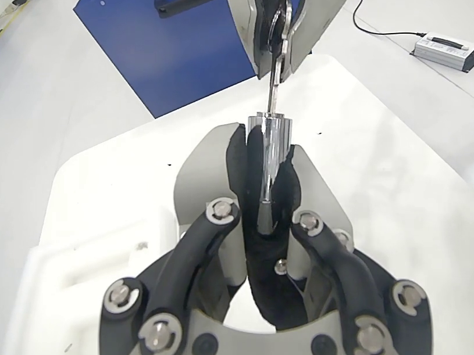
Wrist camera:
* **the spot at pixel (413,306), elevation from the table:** 0.241 metres
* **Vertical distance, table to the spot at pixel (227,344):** 0.257 metres
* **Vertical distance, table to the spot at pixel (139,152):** 0.000 metres
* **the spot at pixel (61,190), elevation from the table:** 0.000 metres
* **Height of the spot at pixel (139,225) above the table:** 0.032 metres
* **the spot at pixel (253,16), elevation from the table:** 0.278 metres
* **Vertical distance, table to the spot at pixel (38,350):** 0.032 metres
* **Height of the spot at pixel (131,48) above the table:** 0.118 metres
